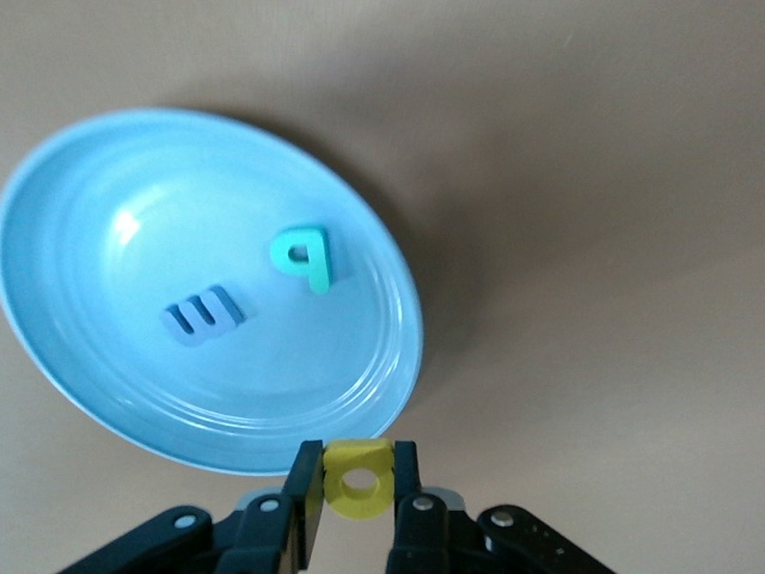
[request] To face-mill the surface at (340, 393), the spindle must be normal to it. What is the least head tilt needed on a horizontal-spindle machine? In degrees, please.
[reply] About 73 degrees.
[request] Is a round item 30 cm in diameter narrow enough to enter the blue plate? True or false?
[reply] False.
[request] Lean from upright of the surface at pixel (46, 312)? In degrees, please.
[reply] About 50 degrees.
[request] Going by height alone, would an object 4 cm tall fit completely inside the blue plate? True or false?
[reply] False.
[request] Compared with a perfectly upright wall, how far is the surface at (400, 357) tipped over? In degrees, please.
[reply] About 54 degrees.
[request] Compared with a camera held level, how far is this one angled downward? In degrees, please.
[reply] About 60 degrees.
